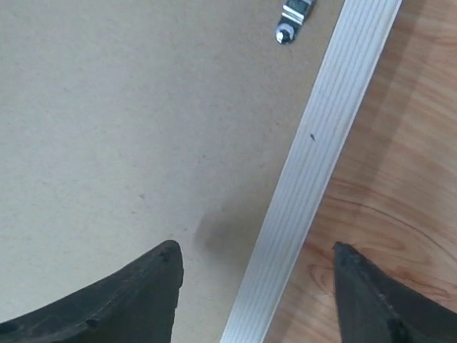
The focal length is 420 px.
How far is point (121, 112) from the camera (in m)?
0.165
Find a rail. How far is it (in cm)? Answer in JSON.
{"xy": [341, 86], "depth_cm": 14.4}
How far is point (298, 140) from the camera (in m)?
0.152
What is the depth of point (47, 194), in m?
0.181
